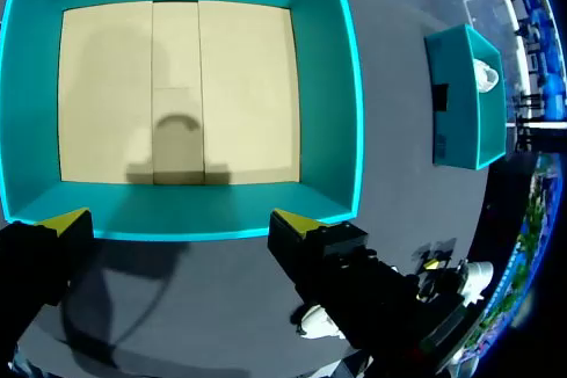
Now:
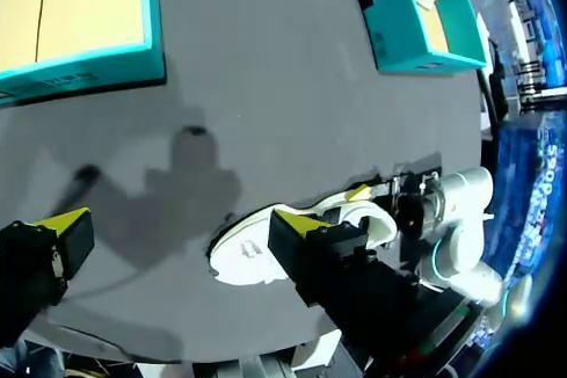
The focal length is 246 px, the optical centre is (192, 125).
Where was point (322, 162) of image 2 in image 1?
[385, 240]
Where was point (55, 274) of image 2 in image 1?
on the gripper
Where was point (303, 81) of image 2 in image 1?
[390, 181]
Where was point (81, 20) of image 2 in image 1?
[216, 108]
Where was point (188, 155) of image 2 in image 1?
hidden
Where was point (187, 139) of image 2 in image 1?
hidden
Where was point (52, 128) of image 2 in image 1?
hidden
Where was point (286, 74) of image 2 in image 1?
[382, 177]
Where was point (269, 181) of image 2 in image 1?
hidden
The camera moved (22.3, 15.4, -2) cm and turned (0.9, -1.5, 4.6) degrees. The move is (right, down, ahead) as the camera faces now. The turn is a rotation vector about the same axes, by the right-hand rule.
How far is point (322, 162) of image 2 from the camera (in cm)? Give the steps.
Match in image 1: (385, 240)
Lens distortion: too large to triangulate
Estimated depth ≈ 36.2 cm
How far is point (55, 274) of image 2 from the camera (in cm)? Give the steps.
Match in image 1: it moves with the camera, so can't triangulate
Estimated depth ≈ 6.1 cm
